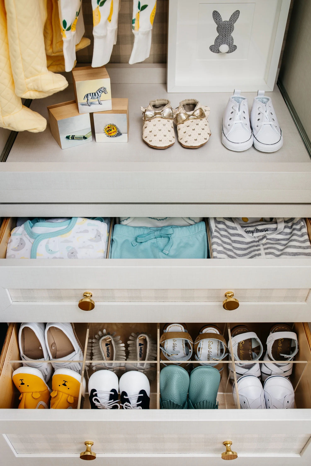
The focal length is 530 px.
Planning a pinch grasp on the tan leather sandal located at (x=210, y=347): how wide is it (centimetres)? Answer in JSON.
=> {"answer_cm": 5}
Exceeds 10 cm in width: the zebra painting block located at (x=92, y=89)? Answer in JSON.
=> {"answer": false}
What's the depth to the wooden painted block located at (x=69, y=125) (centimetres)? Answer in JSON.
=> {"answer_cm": 82}
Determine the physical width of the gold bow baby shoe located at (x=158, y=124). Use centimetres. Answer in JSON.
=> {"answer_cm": 5}
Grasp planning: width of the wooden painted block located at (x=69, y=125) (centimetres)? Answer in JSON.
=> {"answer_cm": 7}
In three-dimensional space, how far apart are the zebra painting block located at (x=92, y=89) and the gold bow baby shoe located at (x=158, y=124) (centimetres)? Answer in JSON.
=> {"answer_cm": 12}
